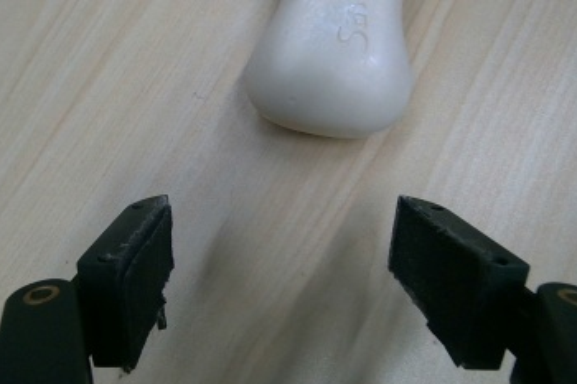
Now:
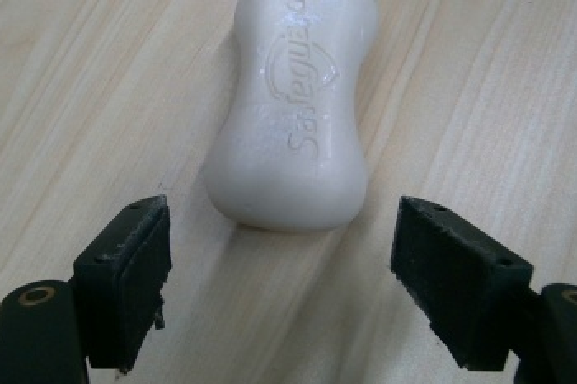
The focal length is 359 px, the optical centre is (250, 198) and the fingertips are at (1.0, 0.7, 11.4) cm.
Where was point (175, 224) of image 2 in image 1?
[208, 133]
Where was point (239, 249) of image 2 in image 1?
[273, 156]
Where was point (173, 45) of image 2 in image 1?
out of view
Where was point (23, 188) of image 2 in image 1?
[55, 92]
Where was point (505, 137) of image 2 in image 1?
[542, 73]
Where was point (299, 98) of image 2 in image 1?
out of view
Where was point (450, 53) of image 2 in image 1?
out of view
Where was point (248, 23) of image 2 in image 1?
out of view
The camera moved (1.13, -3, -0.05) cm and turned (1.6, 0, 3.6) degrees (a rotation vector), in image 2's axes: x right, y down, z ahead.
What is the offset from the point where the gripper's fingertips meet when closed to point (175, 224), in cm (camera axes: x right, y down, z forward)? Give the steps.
Match in image 1: (208, 133)
Lens distortion: small
Without the rotation = (208, 133) rotated by (-1.6, 0, -3.6) degrees = (205, 146)
Disparity in y = 146 - 224 = -78 px
Pixels from centre = 146 - 198 = -52 px
Depth = (focal length * move down - pixels from centre * move ahead) / disparity = (359 * (-3) - (-52) * (-0.05)) / (-78) = (-1077 - 2.6) / (-78) = -1079.6 / (-78) = 13.8 cm
Right of the camera = (x - centre x) * depth / focal length = (175 - 250) * 13.8 / 359 = -2.9 cm
Down from the camera = (y - centre y) * depth / focal length = (224 - 198) * 13.8 / 359 = 1.0 cm
From the fingertips = (right, down, depth) - fingertips = (-2.9, 1.0, 13.8) - (1.0, 0.7, 11.4) = (-3.9, 0.3, 2.4) cm
Between the fingers? no
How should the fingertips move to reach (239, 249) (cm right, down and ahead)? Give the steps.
Match in image 1: (273, 156)
Lens distortion: small
Without the rotation = (273, 156) rotated by (-1.6, 0, -3.6) degrees = (271, 165)
Disparity in y = 165 - 249 = -84 px
Pixels from centre = 165 - 198 = -33 px
Depth = (focal length * move down - pixels from centre * move ahead) / disparity = (359 * (-3) - (-33) * (-0.05)) / (-84) = (-1077 - 1.65) / (-84) = -1078.65 / (-84) = 12.8 cm
Right of the camera = (x - centre x) * depth / focal length = (239 - 250) * 12.8 / 359 = -0.4 cm
Down from the camera = (y - centre y) * depth / focal length = (249 - 198) * 12.8 / 359 = 1.8 cm
From the fingertips = (right, down, depth) - fingertips = (-0.4, 1.8, 12.8) - (1.0, 0.7, 11.4) = (-1.4, 1.1, 1.4) cm
Between the fingers? maybe
